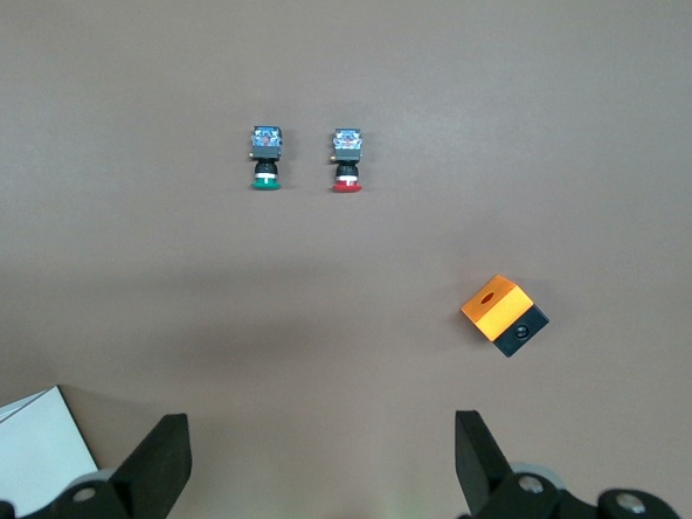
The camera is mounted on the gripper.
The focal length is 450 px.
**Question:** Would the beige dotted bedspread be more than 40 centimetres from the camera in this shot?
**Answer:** This photo doesn't show any beige dotted bedspread.

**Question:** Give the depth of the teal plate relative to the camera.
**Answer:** This photo doesn't show any teal plate.

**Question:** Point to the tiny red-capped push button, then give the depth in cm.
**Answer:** (348, 160), 59 centimetres

